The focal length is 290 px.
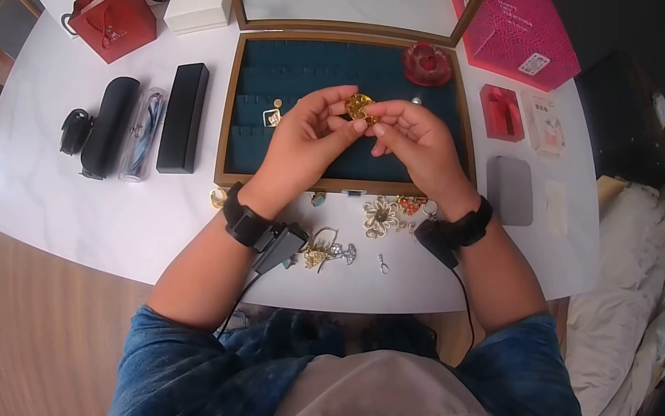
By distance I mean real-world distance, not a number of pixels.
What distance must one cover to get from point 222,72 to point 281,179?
24.9cm

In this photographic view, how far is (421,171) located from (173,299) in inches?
12.35

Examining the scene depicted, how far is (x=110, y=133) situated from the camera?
1.092 feet

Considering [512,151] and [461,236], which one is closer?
[461,236]

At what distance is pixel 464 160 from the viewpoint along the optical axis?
0.377m

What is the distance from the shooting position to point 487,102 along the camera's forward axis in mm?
395

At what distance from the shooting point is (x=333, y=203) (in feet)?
1.229

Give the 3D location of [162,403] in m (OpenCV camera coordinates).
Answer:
(-0.136, 0.166, 0.165)

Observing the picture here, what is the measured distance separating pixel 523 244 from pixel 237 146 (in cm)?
47.6

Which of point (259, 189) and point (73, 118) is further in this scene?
point (73, 118)

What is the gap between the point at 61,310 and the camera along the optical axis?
0.996 meters

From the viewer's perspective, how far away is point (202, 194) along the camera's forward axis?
365 millimetres

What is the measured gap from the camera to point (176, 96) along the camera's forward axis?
0.349 meters

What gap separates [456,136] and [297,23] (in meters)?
0.297

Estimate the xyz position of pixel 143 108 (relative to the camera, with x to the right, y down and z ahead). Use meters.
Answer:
(-0.294, -0.154, 0.355)

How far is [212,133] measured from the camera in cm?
37.8

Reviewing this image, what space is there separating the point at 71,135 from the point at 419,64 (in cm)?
58.2

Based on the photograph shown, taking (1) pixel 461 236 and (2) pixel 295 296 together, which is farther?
(2) pixel 295 296

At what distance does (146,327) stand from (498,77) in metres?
0.680

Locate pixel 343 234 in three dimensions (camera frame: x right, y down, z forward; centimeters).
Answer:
(1.4, 3.4, 37.2)

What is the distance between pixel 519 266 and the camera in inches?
12.08
